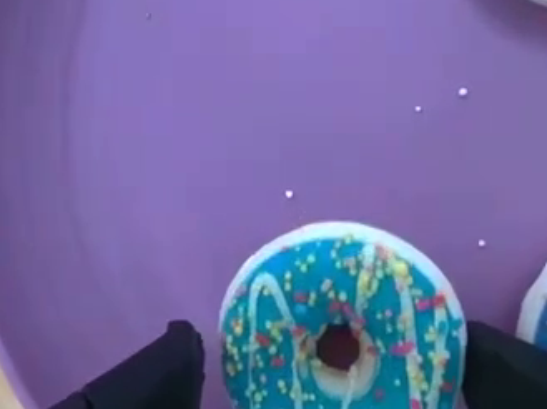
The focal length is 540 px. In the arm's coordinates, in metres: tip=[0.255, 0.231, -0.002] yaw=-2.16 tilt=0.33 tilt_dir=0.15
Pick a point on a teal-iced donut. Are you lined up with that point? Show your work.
Teal-iced donut: pixel (340, 351)
Where the gripper would land: (338, 342)
Gap right in the image ≈ 0.001 m
Gap up in the image ≈ 0.001 m
Image right, in the arm's axes = (cos(yaw), sin(yaw)) = (cos(-2.16), sin(-2.16)) = (-0.556, -0.831)
Image up, in the arm's axes = (-sin(yaw), cos(yaw)) = (0.831, -0.556)
Move = gap right × image right + gap up × image up = 0.001 × (-0.556, -0.831) + 0.001 × (0.831, -0.556) = (0.000, -0.001) m
Target = tip + move = (0.255, 0.231) + (0.000, -0.001) = (0.255, 0.230) m
Distance to move = √(0.000² + (-0.001)²) = 0.001 m
Lined up (within 0.02 m)? 0.001 < 0.02, so yes
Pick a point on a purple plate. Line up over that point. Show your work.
Purple plate: pixel (130, 130)
Where the gripper would land: (338, 342)
Gap right in the image ≈ -0.043 m
Gap up in the image ≈ 0.043 m
Image right, in the arm's axes = (cos(yaw), sin(yaw)) = (cos(-2.16), sin(-2.16)) = (-0.556, -0.831)
Image up, in the arm's axes = (-sin(yaw), cos(yaw)) = (0.831, -0.556)
Move = gap right × image right + gap up × image up = -0.043 × (-0.556, -0.831) + 0.043 × (0.831, -0.556) = (0.060, 0.012) m
Target = tip + move = (0.255, 0.231) + (0.060, 0.012) = (0.315, 0.243) m
Distance to move = √(0.060² + 0.012²) = 0.061 m
Lined up before moving (within 0.02 m)? 0.061 ≥ 0.02, so no
